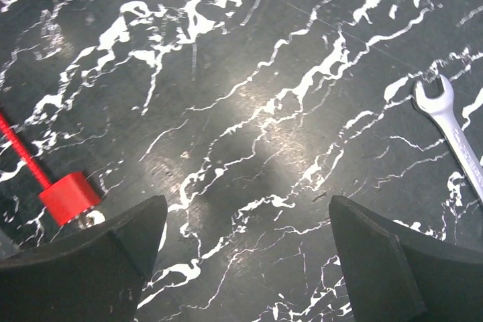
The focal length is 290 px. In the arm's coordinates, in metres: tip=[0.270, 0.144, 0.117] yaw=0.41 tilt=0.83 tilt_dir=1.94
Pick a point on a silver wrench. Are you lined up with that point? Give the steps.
Silver wrench: pixel (473, 168)
Going straight down, the gripper lands at: (242, 180)
Gap right in the image ≈ 0.205 m
Gap up in the image ≈ 0.010 m
Image right, in the arm's axes = (cos(yaw), sin(yaw)) = (cos(0.41), sin(0.41)) = (0.917, 0.399)
Image up, in the arm's axes = (-sin(yaw), cos(yaw)) = (-0.399, 0.917)
Move = gap right × image right + gap up × image up = 0.205 × (0.917, 0.399) + 0.010 × (-0.399, 0.917) = (0.184, 0.091) m
Target = tip + move = (0.270, 0.144) + (0.184, 0.091) = (0.454, 0.235) m
Length of the move = √(0.184² + 0.091²) = 0.205 m
Lined up (within 0.02 m)? 0.205 ≥ 0.02, so no
